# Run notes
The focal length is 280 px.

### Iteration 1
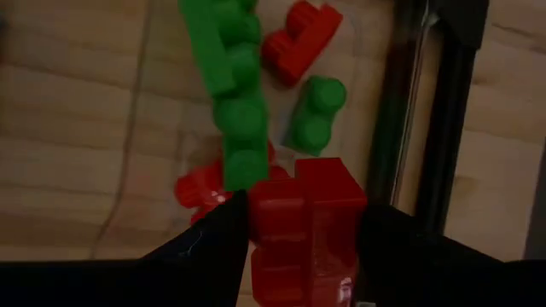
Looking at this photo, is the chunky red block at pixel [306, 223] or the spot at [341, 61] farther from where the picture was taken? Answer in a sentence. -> Between the spot at [341, 61] and the chunky red block at pixel [306, 223], the one that lies farther from the camera is the spot at [341, 61].
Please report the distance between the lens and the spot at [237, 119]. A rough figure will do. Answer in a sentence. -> The z-distance from the camera to the spot at [237, 119] is 0.17 m.
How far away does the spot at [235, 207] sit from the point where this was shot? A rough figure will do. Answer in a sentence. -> The depth of the spot at [235, 207] is 0.09 m.
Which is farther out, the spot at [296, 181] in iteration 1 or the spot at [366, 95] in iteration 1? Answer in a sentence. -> As for the spot at [296, 181] in iteration 1 and the spot at [366, 95] in iteration 1, the farther away is the spot at [366, 95] in iteration 1.
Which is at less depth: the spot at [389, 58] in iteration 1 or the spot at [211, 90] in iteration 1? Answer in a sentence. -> The spot at [389, 58] in iteration 1 and the spot at [211, 90] in iteration 1 differ in depth, and the closer of them is the spot at [211, 90] in iteration 1.

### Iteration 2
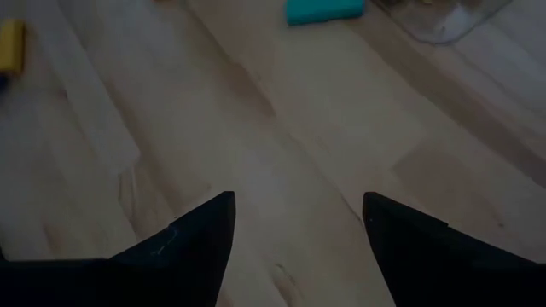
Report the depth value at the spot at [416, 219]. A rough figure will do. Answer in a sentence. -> From the viewpoint of this photo, the spot at [416, 219] is 0.08 m away.
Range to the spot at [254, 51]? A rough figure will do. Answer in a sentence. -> The photo places the spot at [254, 51] at a depth of 0.29 m.
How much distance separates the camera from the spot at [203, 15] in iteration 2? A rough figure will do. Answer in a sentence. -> The distance from the camera to the spot at [203, 15] in iteration 2 comes out to 0.32 m.
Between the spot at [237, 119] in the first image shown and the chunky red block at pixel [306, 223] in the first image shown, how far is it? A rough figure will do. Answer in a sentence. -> The straight-line distance between the chunky red block at pixel [306, 223] in the first image shown and the spot at [237, 119] in the first image shown is 0.10 m.
